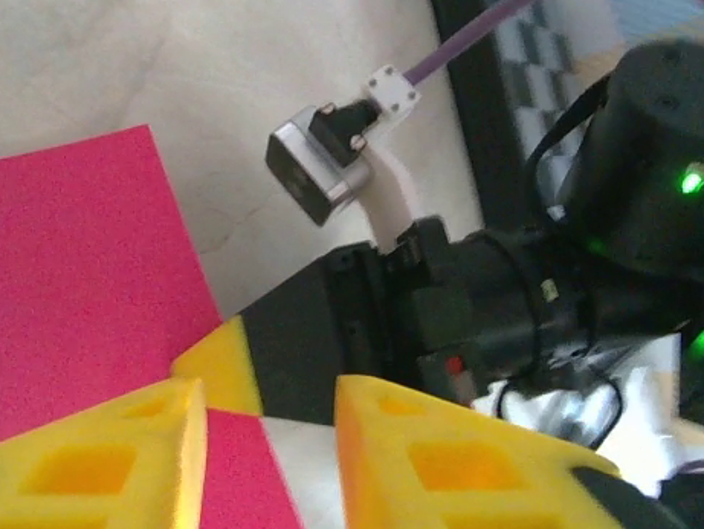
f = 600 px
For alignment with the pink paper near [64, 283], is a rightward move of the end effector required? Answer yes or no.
no
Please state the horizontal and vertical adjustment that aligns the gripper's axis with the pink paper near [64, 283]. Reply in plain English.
To center the pink paper near [64, 283] on the tool axis, the gripper moves 7 centimetres left and 6 centimetres down.
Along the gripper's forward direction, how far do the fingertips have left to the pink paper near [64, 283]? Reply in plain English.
The pink paper near [64, 283] lies ahead of the gripper tips, along the gripper axis, by 11 centimetres.
